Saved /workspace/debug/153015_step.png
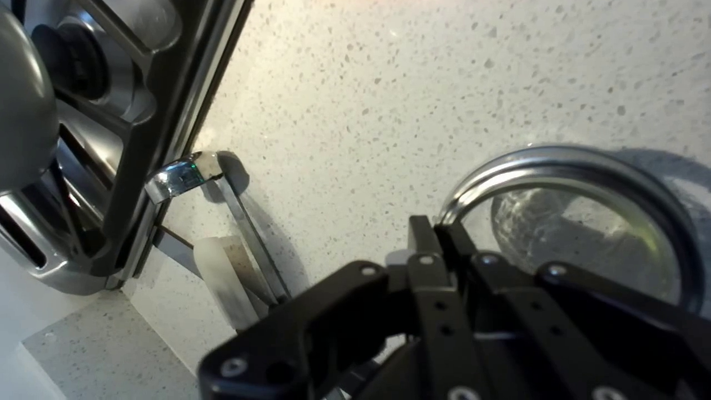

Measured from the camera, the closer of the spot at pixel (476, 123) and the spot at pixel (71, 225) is the spot at pixel (476, 123).
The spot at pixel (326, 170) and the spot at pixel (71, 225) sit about 27.5 cm from each other.
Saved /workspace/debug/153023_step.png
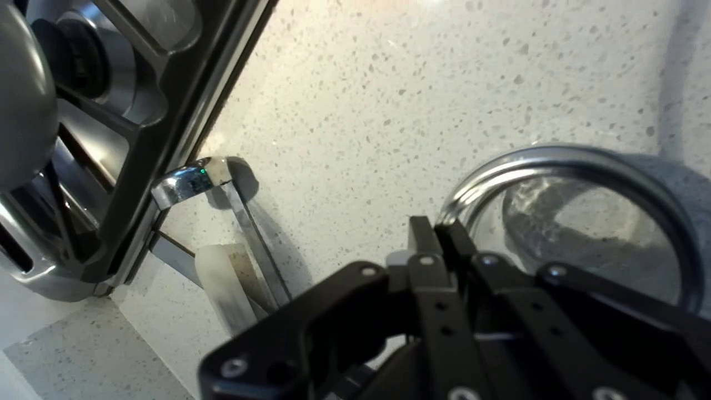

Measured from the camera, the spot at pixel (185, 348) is 42.6 cm away.
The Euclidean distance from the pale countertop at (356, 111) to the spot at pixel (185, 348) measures 32.7 cm.
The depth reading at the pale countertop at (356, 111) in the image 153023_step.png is 25.0 cm.
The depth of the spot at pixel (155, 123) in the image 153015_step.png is 29.1 cm.
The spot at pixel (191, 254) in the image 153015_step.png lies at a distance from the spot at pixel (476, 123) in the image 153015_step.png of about 28.4 cm.
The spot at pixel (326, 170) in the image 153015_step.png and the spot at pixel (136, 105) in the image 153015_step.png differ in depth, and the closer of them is the spot at pixel (326, 170) in the image 153015_step.png.
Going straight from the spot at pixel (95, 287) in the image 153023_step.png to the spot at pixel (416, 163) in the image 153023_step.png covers 38.5 cm.
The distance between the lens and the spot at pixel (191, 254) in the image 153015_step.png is 37.6 cm.
